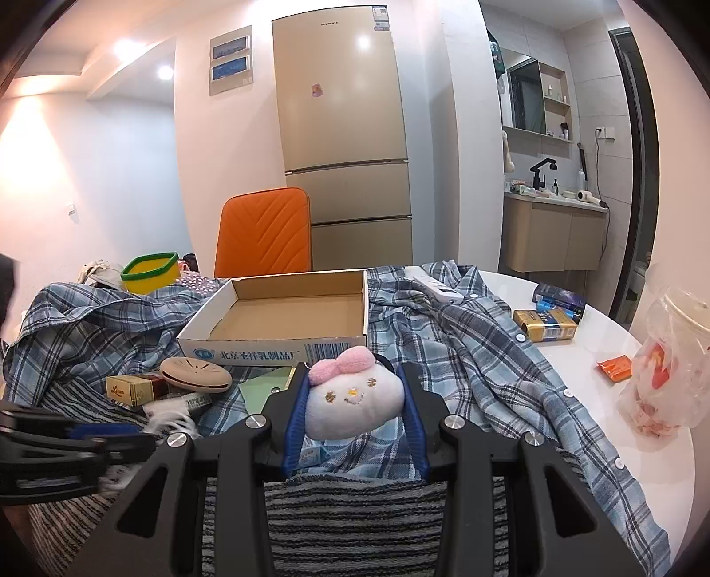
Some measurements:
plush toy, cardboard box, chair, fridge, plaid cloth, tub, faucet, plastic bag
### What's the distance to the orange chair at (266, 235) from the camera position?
~74.7 centimeters

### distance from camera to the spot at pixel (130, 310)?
~31.2 centimeters

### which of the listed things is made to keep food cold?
fridge

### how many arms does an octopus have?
eight arms

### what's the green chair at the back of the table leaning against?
the chair at the back is orange, not green.

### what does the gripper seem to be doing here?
picking up a small plush toy

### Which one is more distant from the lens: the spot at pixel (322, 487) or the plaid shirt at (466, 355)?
The plaid shirt at (466, 355)

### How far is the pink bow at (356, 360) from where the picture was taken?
~10.7 centimeters

